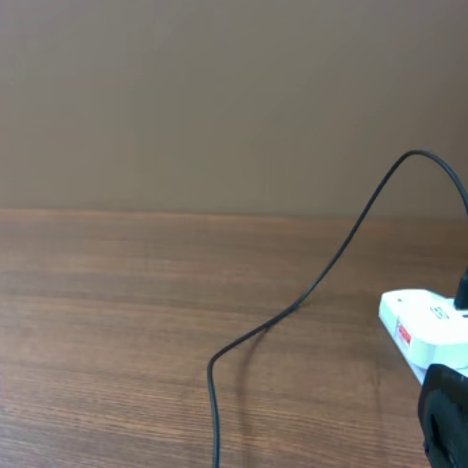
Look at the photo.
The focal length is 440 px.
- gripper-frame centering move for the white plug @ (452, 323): Right: 17.0 centimeters and down: 12.2 centimeters
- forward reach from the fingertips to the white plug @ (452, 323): 18.1 centimeters
